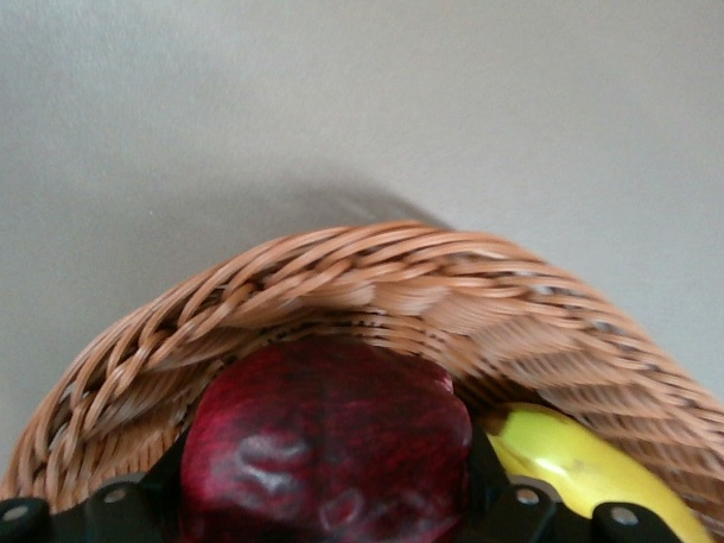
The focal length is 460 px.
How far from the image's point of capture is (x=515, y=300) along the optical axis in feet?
0.47

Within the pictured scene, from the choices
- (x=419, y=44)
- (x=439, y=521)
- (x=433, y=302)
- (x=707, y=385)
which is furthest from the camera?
(x=707, y=385)

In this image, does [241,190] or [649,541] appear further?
[241,190]

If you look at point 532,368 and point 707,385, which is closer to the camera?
point 532,368

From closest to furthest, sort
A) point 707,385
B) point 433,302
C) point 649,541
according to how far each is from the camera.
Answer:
point 649,541
point 433,302
point 707,385

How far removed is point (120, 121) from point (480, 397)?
18.8 cm

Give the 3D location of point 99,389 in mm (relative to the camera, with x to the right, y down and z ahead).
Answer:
(-76, 34, 131)

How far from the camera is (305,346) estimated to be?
0.446ft

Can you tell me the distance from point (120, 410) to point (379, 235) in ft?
0.31

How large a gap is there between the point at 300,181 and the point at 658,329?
0.620 ft

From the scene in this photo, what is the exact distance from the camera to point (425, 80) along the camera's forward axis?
0.19 m

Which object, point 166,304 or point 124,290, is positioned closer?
point 166,304

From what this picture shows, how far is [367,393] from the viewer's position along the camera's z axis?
0.12m

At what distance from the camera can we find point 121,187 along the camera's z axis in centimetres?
18.0

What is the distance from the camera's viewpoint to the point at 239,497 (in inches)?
4.14

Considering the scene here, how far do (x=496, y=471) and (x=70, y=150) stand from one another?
18.5cm

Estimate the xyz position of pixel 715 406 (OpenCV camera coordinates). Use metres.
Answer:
(0.127, 0.049, 0.162)

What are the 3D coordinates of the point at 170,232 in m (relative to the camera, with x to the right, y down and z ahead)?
(-0.077, -0.016, 0.185)

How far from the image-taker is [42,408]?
0.424 ft

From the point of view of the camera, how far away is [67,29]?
0.548 ft

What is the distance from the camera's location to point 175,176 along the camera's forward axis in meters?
0.18

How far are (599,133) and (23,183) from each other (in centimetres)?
23.7

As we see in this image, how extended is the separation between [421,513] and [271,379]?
0.05 meters
